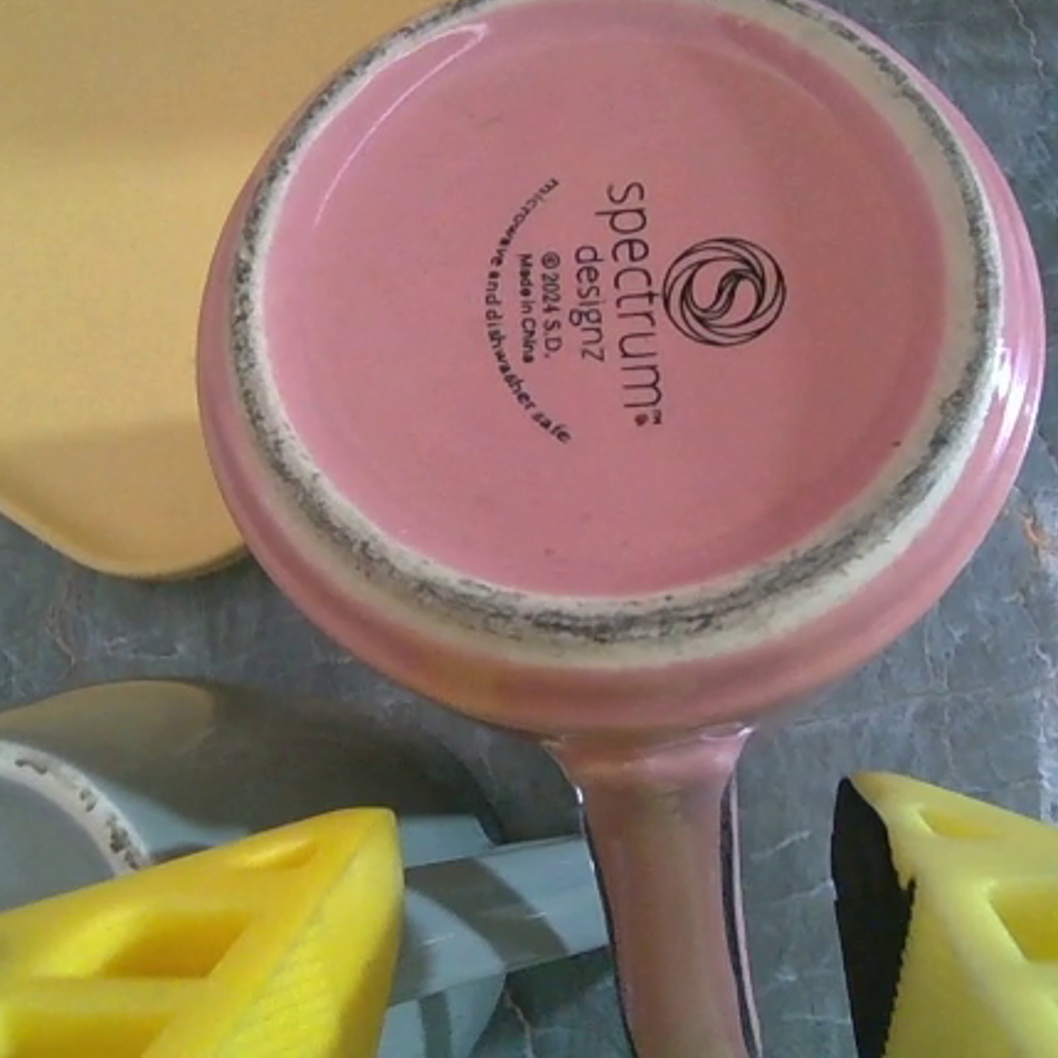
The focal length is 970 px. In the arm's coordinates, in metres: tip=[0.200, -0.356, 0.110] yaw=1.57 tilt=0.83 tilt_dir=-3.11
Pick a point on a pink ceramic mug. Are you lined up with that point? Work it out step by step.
Pink ceramic mug: pixel (622, 344)
Spot straight below the gripper: (614, 827)
Error right in the picture ≈ 0.003 m
Error up in the picture ≈ 0.044 m
Picture right, in the arm's axes = (cos(yaw), sin(yaw)) = (cos(1.57), sin(1.57)) = (0.001, 1.000)
Picture up, in the arm's axes = (-sin(yaw), cos(yaw)) = (-1.000, 0.001)
Move = error right × picture right + error up × picture up = 0.003 × (0.001, 1.000) + 0.044 × (-1.000, 0.001) = (-0.044, 0.003) m
Target = tip + move = (0.200, -0.356) + (-0.044, 0.003) = (0.156, -0.353) m
Length of the move = √((-0.044)² + 0.003²) = 0.044 m
Lined up (within 0.02 m)? 0.044 ≥ 0.02, so no
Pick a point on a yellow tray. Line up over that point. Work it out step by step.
Yellow tray: pixel (67, 57)
Spot straight below the gripper: (614, 827)
Error right in the picture ≈ -0.147 m
Error up in the picture ≈ 0.196 m
Picture right, in the arm's axes = (cos(yaw), sin(yaw)) = (cos(1.57), sin(1.57)) = (0.001, 1.000)
Picture up, in the arm's axes = (-sin(yaw), cos(yaw)) = (-1.000, 0.001)
Move = error right × picture right + error up × picture up = -0.147 × (0.001, 1.000) + 0.196 × (-1.000, 0.001) = (-0.196, -0.147) m
Target = tip + move = (0.200, -0.356) + (-0.196, -0.147) = (0.004, -0.503) m
Length of the move = √((-0.196)² + (-0.147)²) = 0.245 m
Lined up before the move (within 0.02 m)? 0.245 ≥ 0.02, so no
